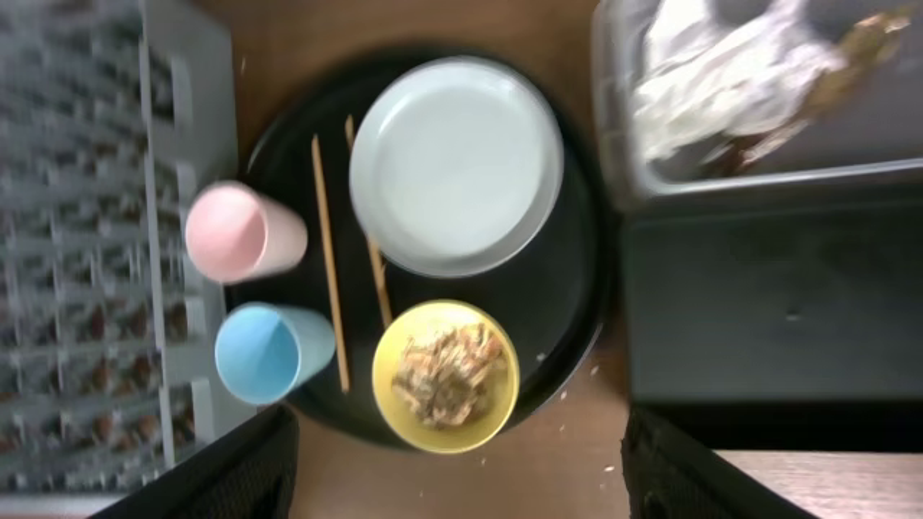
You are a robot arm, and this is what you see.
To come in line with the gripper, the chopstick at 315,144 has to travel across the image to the right.
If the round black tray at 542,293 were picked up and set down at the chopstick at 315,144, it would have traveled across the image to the left.
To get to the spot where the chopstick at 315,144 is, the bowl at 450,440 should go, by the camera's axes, 13.3 centimetres to the left, 26.1 centimetres up and 6.7 centimetres forward.
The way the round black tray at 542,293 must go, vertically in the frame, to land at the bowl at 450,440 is down.
